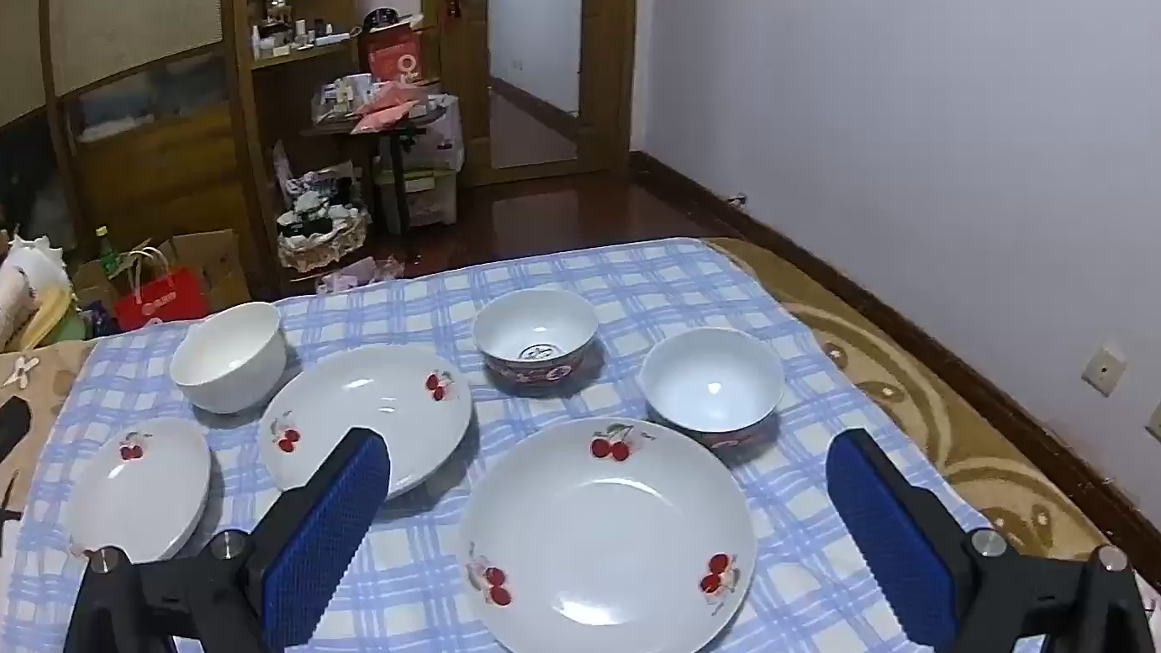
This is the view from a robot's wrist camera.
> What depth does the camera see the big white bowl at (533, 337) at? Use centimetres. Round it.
51
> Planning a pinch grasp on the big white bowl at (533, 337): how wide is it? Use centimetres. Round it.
11
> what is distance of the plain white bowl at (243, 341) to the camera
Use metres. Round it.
0.45
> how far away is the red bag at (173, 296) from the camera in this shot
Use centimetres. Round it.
87
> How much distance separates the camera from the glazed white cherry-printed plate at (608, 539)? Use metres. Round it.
0.32
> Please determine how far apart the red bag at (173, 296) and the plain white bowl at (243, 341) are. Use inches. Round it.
29
